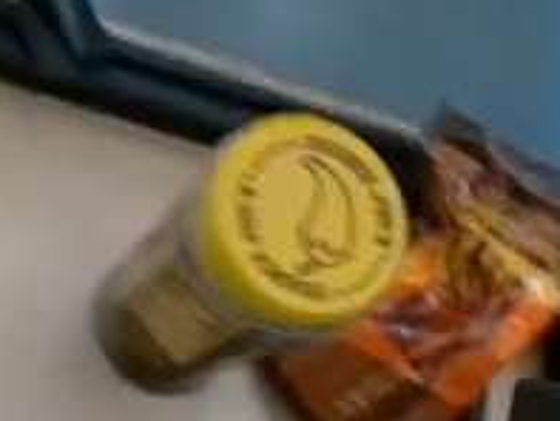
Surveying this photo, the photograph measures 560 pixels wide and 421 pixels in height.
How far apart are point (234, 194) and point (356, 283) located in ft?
0.112

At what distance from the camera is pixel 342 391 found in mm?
298

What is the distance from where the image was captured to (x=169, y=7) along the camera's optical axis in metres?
1.379

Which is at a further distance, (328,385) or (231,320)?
(328,385)

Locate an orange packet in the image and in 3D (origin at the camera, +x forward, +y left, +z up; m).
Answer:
[436, 334], at (0.303, -0.048, -0.040)

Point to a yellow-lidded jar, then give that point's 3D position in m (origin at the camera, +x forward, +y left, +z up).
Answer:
(277,240), at (0.208, 0.001, -0.007)

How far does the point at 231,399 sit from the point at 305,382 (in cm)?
2.5

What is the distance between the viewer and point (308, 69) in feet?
4.736

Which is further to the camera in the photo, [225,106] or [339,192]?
[225,106]

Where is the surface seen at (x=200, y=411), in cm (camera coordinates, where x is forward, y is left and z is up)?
(29.7, 2.6, -6.5)

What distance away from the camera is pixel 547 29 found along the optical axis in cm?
167.8

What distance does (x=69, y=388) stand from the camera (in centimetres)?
28.1

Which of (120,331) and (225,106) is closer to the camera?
(120,331)

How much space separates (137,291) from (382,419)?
0.305 ft

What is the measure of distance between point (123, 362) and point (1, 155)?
80 mm

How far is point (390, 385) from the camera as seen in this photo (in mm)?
297

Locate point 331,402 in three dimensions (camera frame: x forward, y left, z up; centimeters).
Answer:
(29.9, -1.6, -6.2)

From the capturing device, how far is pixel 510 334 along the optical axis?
12.11 inches

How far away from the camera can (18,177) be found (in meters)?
0.298
